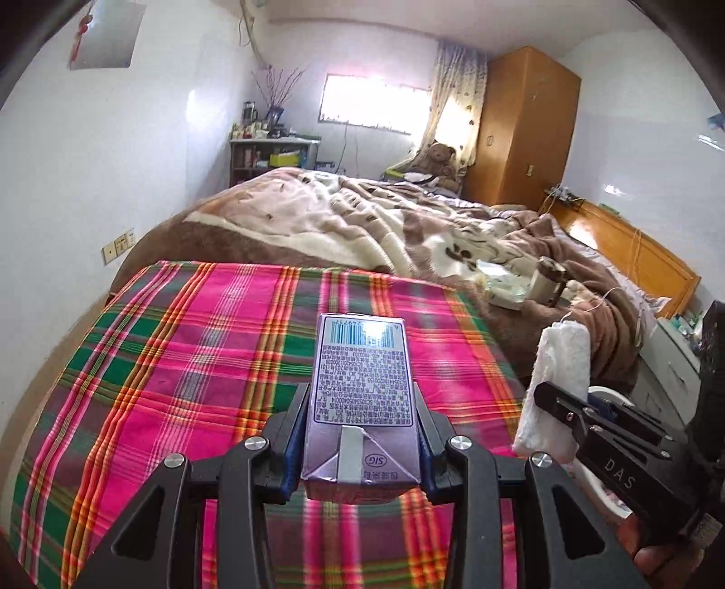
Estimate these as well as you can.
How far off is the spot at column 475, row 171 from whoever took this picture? Roughly 2157 millimeters from the viewpoint.
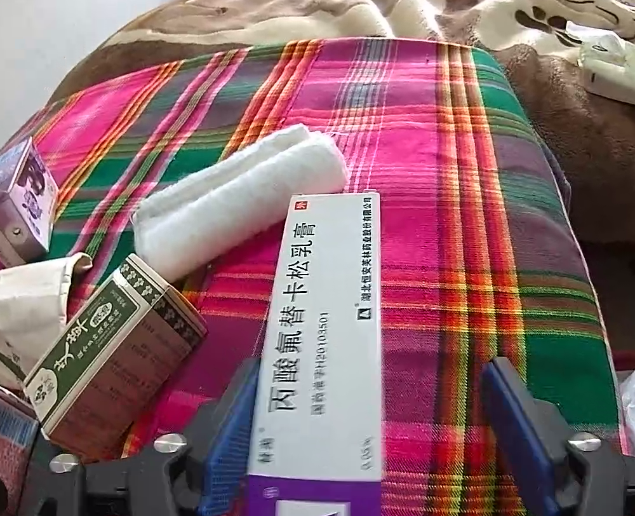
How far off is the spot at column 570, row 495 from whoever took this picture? Roughly 54 millimeters from the viewpoint.
